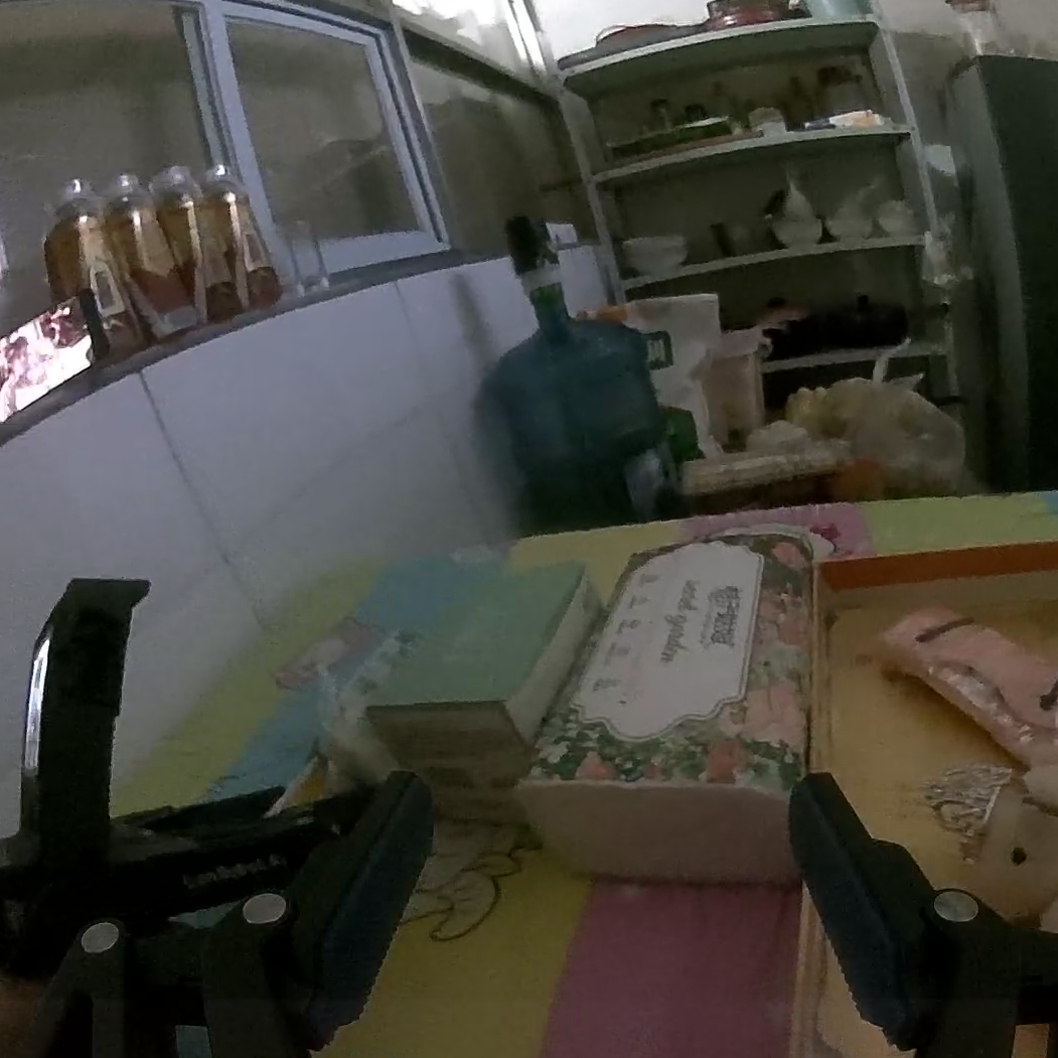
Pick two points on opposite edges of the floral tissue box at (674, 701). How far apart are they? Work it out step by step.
Actual size ≈ 7.8 cm
Opposite edges: (562, 697), (805, 707)
Size in pixels = √((805 - 562)² + (707 - 697)²) = 243 px
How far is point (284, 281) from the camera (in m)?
0.532
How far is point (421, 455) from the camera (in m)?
0.779
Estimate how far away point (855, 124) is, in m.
1.279
